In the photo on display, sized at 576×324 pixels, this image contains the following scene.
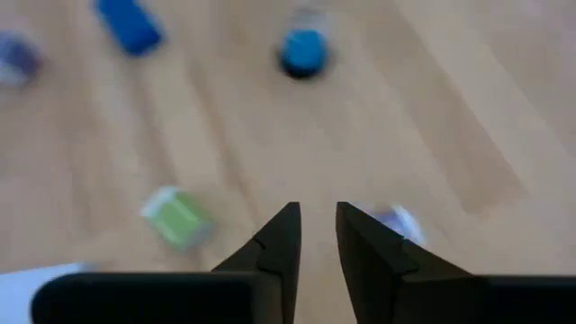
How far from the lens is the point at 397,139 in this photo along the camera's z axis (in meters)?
0.22

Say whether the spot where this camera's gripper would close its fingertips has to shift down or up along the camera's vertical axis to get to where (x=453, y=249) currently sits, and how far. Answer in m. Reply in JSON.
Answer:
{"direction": "down", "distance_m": 0.040}

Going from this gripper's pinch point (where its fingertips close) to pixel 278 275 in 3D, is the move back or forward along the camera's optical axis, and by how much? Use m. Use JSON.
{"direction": "back", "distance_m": 0.053}

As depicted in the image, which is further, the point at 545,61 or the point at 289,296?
the point at 545,61

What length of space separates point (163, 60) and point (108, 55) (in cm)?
5.2

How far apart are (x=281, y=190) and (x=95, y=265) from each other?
141mm

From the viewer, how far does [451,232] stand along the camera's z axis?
20.2cm

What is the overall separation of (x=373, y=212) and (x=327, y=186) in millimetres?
38

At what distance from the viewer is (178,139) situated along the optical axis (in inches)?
9.09

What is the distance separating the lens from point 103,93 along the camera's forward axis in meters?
0.25

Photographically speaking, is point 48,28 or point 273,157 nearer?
point 273,157

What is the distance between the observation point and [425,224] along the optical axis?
20.4 cm

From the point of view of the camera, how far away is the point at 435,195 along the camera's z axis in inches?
8.26

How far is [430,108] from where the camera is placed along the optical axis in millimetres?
230

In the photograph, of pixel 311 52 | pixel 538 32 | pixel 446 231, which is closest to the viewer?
pixel 446 231

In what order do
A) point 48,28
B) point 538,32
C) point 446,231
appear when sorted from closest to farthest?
1. point 446,231
2. point 538,32
3. point 48,28

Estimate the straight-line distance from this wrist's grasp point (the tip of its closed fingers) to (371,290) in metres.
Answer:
0.04

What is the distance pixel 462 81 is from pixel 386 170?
0.333ft

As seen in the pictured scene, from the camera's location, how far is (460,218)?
0.20 metres

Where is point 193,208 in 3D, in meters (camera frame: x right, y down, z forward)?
(-0.063, 0.029, 0.190)

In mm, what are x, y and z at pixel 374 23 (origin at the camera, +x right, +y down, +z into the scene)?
(75, -124, 257)

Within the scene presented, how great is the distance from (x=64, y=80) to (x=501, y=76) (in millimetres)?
370

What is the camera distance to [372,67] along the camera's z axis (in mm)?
244

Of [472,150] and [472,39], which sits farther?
[472,39]

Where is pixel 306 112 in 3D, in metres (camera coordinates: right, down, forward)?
(0.013, -0.041, 0.234)

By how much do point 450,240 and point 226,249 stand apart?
155 millimetres

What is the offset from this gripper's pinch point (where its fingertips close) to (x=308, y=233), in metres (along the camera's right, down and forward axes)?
(0.003, 0.030, 0.096)
